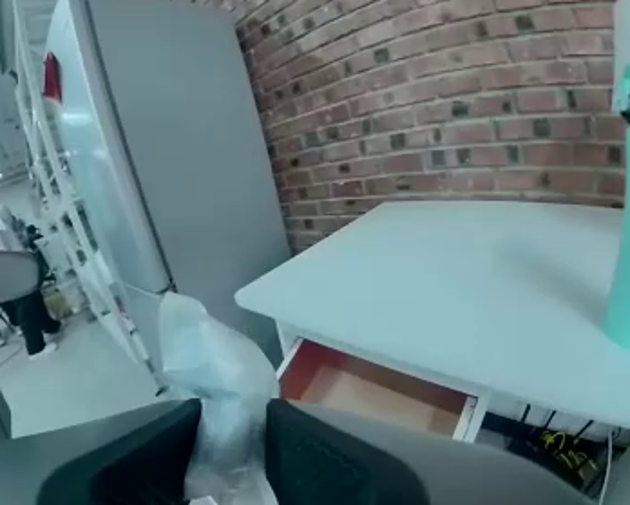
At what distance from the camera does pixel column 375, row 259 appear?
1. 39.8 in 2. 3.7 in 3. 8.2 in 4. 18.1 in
4.
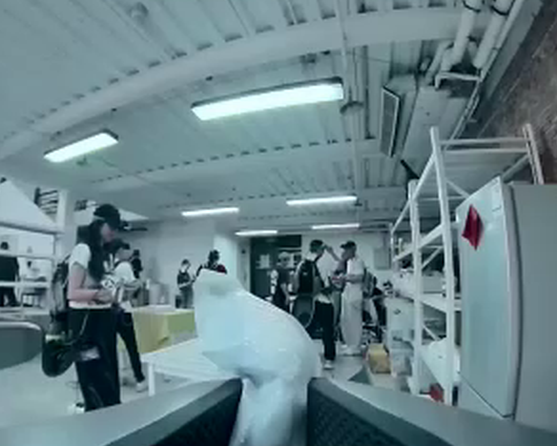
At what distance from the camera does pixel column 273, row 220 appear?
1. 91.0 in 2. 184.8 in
2.
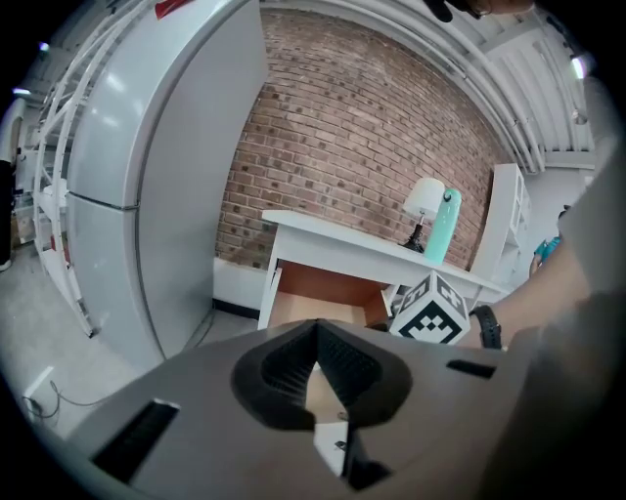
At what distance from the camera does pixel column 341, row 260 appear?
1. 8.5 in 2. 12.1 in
2.
